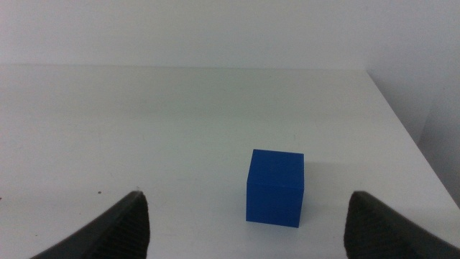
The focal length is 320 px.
Tell me the sideways distance I'd have to cover to line up with the blue cube @ (x=274, y=188).
=> 3.1cm right.
Give me the range from the camera to the blue cube @ (x=274, y=188).
=> Approximately 27.7cm.
